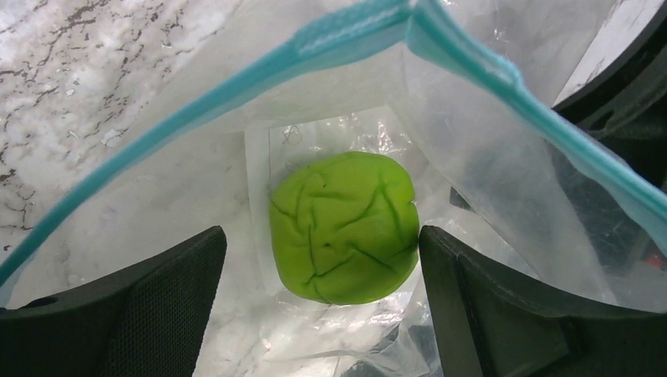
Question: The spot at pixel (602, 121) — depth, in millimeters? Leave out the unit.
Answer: 125

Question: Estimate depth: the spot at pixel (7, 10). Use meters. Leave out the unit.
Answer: 0.120

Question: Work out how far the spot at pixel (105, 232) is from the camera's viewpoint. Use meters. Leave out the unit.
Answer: 0.160

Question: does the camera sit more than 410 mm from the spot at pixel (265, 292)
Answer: Nope.

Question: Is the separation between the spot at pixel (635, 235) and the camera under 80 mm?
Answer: Nope.

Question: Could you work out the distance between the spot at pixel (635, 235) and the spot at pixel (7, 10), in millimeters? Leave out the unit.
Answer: 235

